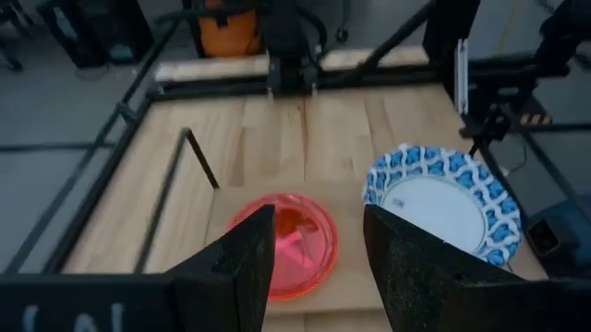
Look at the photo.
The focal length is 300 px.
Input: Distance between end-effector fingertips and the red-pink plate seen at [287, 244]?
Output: I estimate 319 millimeters.
